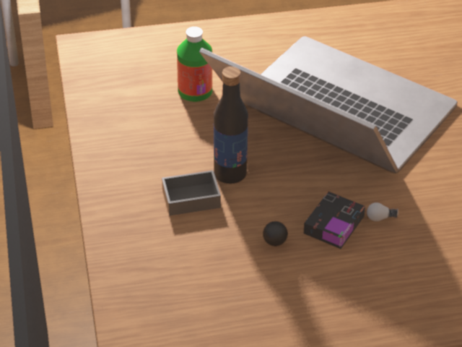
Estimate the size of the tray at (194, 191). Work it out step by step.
Real span ≈ 9.9 cm
Opposite edges: (164, 196), (218, 188)
Span in the image = √((218 − 164)² + (196 − 188)²) = 55 px
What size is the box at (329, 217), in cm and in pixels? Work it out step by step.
Real span ≈ 7.8 cm
Opposite edges: (313, 211), (355, 228)
Span in the image = √((355 − 313)² + (228 − 211)²) = 45 px
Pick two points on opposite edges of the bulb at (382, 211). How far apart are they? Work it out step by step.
Real span ≈ 5.3 cm
Opposite edges: (367, 211), (398, 211)
Span in the image = 398 − 367 = 31 px
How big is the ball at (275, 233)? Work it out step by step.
Real span ≈ 4.1 cm
Opposite edges: (275, 221), (275, 246)
Span in the image = 246 − 221 = 25 px
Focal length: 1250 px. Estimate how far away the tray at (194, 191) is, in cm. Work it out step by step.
Distance from the camera = focal length × real span / span in the image = 1250 × 9.9 / 55 = 225.0 cm
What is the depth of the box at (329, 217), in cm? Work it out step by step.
Distance from the camera = focal length × real span / span in the image = 1250 × 7.8 / 45 = 216.7 cm
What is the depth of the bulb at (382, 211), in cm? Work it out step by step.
Distance from the camera = focal length × real span / span in the image = 1250 × 5.3 / 31 = 213.7 cm
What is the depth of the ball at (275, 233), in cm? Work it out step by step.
Distance from the camera = focal length × real span / span in the image = 1250 × 4.1 / 25 = 205.0 cm
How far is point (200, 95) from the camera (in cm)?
238.7
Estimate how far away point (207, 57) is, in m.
2.202
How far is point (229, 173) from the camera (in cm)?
221.5
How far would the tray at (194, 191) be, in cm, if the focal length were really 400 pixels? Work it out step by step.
Distance from the camera = focal length × real span / span in the image = 400 × 9.9 / 55 = 72.0 cm
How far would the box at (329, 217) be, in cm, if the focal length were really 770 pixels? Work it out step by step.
Distance from the camera = focal length × real span / span in the image = 770 × 7.8 / 45 = 133.5 cm
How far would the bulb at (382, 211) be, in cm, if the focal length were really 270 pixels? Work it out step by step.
Distance from the camera = focal length × real span / span in the image = 270 × 5.3 / 31 = 46.2 cm
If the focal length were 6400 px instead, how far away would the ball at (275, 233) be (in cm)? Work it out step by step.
Distance from the camera = focal length × real span / span in the image = 6400 × 4.1 / 25 = 1049.6 cm
